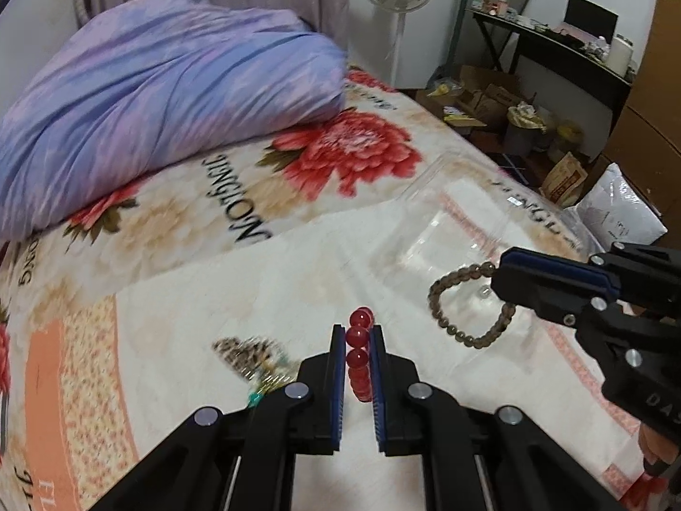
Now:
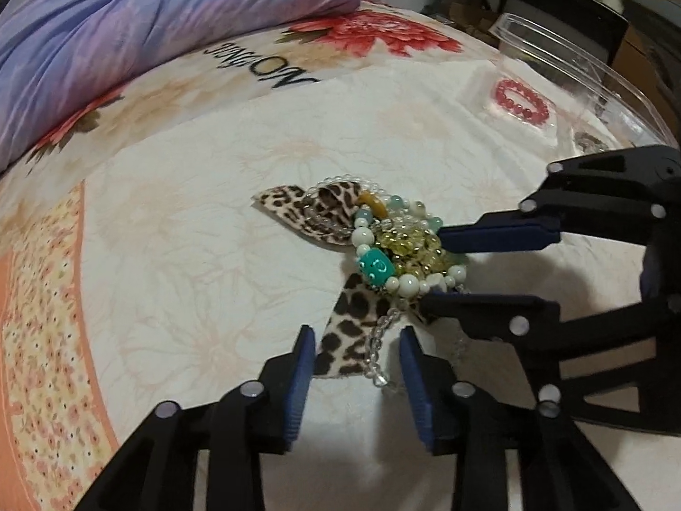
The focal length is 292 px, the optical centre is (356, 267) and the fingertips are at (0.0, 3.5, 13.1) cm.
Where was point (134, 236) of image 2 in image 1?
[148, 351]
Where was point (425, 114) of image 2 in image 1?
[331, 279]
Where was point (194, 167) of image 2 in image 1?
[181, 311]
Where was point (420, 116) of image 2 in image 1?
[327, 281]
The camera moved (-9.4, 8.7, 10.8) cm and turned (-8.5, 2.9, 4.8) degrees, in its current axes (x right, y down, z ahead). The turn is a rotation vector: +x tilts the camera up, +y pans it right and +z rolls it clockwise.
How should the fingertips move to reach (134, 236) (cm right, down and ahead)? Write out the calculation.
Match in image 1: (148, 351)
Lens distortion: too large to triangulate
Estimated depth ≈ 13.0 cm
Right of the camera ≈ -12.6 cm
Down from the camera ≈ -1.8 cm
Offset = (right, down, depth) - fingertips = (-12.6, -1.8, 13.0) - (0.0, 3.5, 13.1) = (-12.6, -5.3, -0.1) cm
Between the fingers? no
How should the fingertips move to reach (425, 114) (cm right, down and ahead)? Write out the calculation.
Match in image 1: (331, 279)
Lens distortion: too large to triangulate
Estimated depth ≈ 19.7 cm
Right of the camera ≈ 5.2 cm
Down from the camera ≈ -11.7 cm
Offset = (right, down, depth) - fingertips = (5.2, -11.7, 19.7) - (0.0, 3.5, 13.1) = (5.2, -15.2, 6.6) cm
Between the fingers? no
